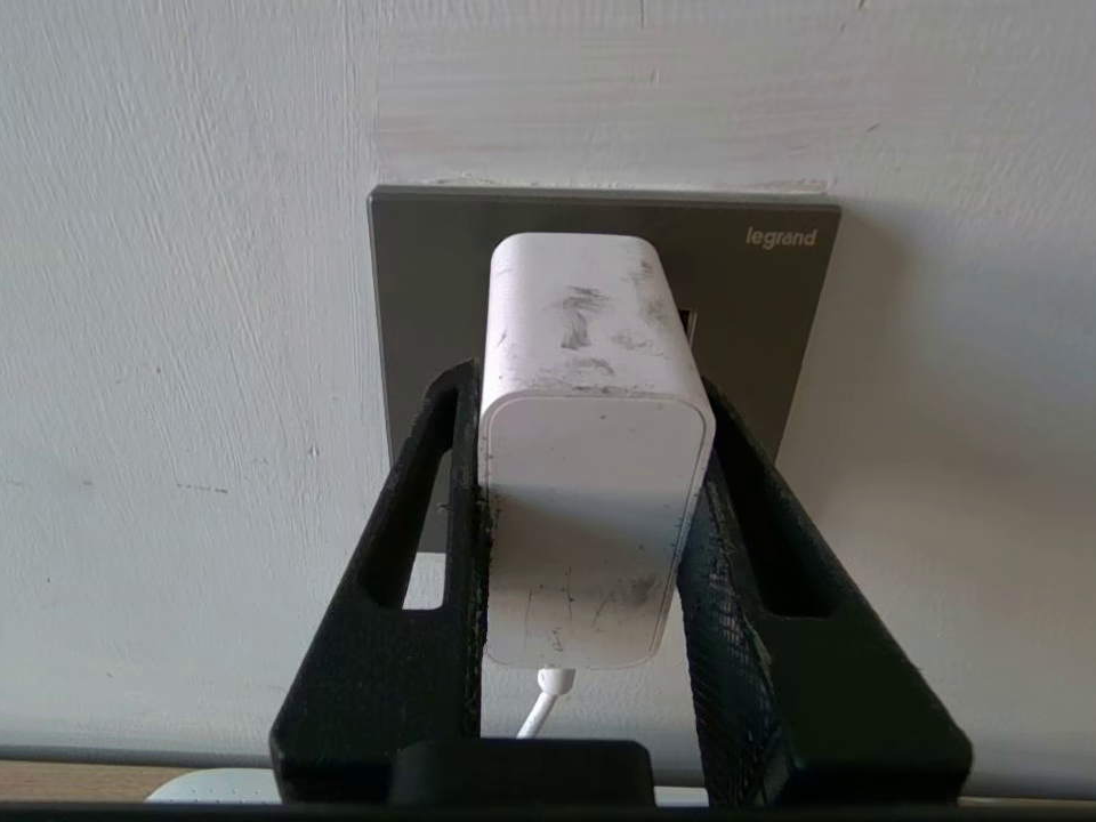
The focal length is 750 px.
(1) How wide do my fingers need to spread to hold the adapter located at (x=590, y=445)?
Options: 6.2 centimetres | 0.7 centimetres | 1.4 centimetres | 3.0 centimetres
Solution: 3.0 centimetres
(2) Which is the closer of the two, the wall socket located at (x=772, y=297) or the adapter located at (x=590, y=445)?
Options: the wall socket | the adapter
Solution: the adapter
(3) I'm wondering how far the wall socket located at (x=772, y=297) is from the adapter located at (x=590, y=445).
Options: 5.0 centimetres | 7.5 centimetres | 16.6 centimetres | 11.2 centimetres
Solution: 7.5 centimetres
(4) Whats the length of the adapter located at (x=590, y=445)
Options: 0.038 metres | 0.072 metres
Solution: 0.072 metres
